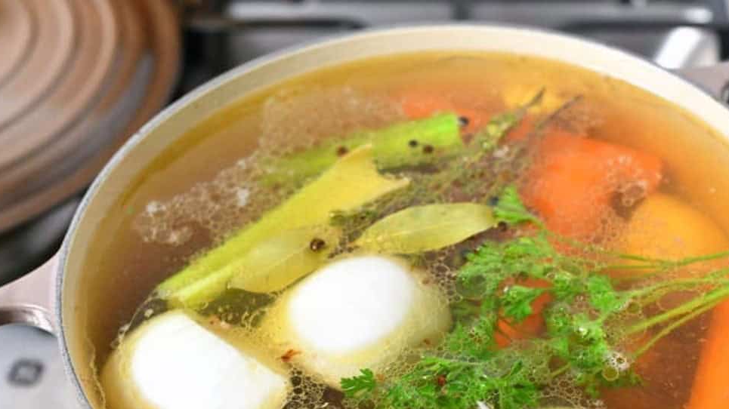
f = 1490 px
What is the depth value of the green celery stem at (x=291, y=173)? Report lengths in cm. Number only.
59.4
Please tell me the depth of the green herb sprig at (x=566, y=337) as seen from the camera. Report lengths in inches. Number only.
20.5
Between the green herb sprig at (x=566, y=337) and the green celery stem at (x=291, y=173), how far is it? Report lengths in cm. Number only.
14.2
